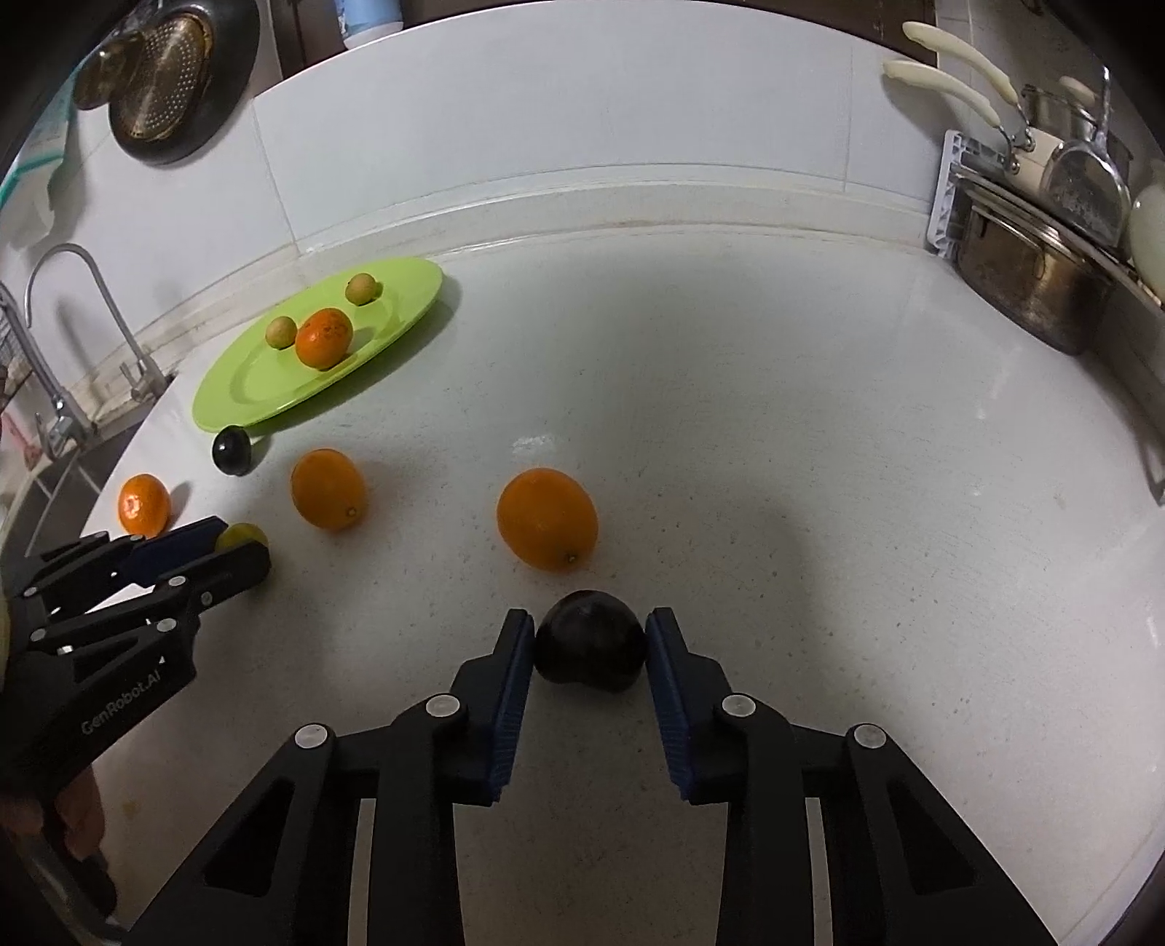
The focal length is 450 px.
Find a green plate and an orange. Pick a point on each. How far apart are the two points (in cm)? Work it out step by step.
Green plate: pixel (253, 382), depth ≈ 25.9 cm
Orange: pixel (547, 520), depth ≈ 13.4 cm
Offset in the image plane ≈ 25.8 cm
Depth offset = 25.9 − 13.4 = 12.5 cm
Distance = √(offset in the image plane² + depth offset²) = √(25.8² + 12.5²) = 28.7 cm
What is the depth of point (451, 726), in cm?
7.1
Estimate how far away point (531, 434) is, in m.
0.195
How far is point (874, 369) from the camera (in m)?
0.211
